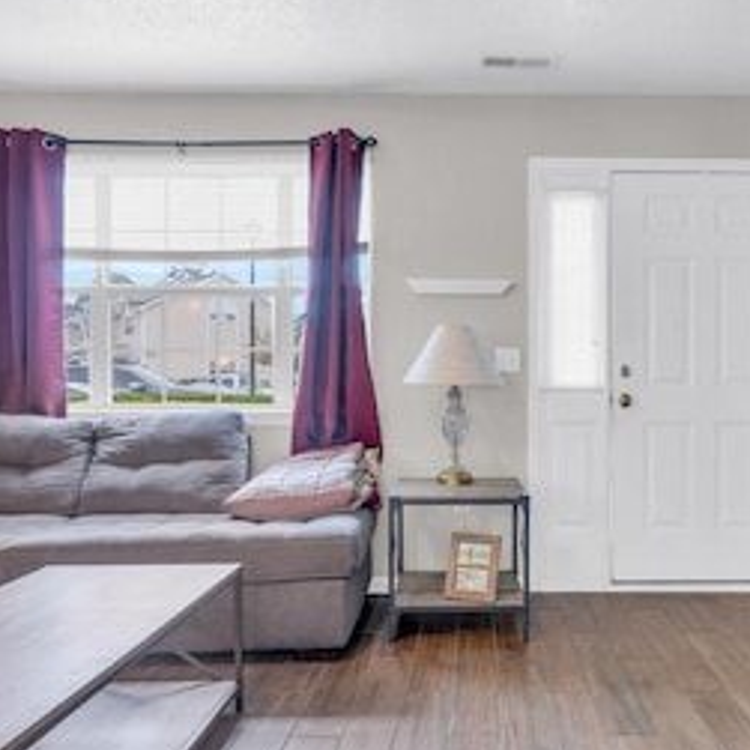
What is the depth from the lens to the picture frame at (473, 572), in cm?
356.6
